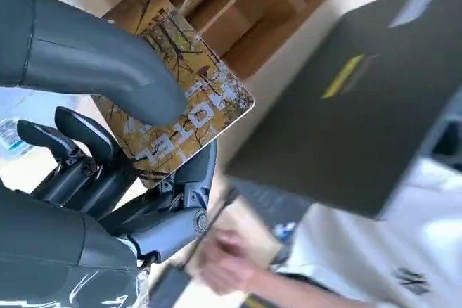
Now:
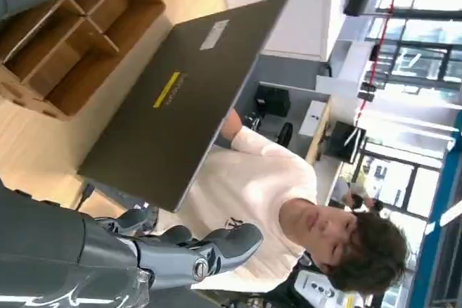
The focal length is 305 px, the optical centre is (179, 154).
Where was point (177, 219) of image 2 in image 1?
[320, 254]
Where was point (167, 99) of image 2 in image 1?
[342, 88]
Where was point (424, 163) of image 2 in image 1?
out of view
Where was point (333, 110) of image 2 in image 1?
out of view
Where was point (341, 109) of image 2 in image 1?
out of view
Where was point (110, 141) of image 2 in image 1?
[265, 139]
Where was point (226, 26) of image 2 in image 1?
out of view
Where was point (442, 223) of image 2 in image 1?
out of view
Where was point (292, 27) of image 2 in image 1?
out of view
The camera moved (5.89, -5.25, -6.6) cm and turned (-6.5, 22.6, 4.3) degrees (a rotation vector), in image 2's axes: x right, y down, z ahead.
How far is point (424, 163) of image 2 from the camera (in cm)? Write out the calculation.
Same point in image 1: out of view, so can't triangulate
Depth by eye ~ 518.2 cm
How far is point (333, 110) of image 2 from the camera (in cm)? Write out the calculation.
Same point in image 1: out of view, so can't triangulate
Depth by eye ~ 296.9 cm
